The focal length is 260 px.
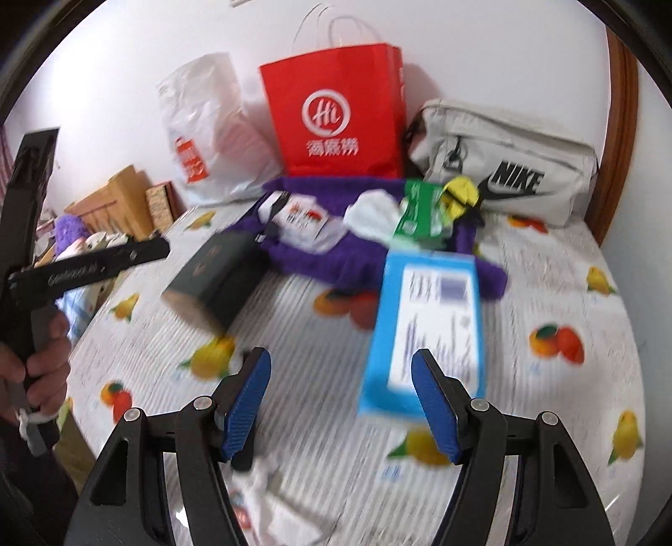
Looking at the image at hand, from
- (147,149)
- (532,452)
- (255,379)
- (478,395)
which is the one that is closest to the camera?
(532,452)

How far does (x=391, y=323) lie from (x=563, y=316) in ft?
0.769

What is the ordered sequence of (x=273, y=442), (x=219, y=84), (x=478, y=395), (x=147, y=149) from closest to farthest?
(x=478, y=395)
(x=273, y=442)
(x=219, y=84)
(x=147, y=149)

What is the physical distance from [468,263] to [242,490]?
294mm

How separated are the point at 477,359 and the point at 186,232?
546 millimetres

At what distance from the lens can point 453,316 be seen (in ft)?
0.626

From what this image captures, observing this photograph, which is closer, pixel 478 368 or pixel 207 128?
pixel 478 368

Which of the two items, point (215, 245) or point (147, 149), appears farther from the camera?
point (147, 149)

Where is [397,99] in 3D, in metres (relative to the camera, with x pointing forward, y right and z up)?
(0.344, 0.094, 0.311)

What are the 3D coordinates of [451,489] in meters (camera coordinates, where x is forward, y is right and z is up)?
(0.144, 0.088, -0.162)

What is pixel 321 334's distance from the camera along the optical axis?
267 mm

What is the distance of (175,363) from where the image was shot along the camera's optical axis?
0.256m

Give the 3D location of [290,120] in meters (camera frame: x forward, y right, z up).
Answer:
(0.392, -0.093, 0.299)

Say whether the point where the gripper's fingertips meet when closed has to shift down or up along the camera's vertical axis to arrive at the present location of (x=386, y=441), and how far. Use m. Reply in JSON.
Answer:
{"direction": "down", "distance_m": 0.093}

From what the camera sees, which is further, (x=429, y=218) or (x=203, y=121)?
(x=203, y=121)

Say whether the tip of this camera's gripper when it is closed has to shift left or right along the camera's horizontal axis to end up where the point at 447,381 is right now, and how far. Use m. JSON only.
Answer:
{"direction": "right", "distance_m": 0.039}

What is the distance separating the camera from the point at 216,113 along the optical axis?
1.127 feet

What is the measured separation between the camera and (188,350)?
0.270 meters

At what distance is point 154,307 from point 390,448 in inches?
14.84

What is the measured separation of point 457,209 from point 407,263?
15.2 cm

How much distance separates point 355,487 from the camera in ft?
0.521

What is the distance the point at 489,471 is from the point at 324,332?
230mm

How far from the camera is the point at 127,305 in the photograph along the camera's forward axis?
0.338 metres

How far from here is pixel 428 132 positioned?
1.169ft

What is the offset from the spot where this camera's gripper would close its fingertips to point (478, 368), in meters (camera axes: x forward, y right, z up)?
(0.031, 0.097, -0.023)

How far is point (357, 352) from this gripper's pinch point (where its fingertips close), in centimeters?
12.3

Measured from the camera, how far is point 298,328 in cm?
27.5
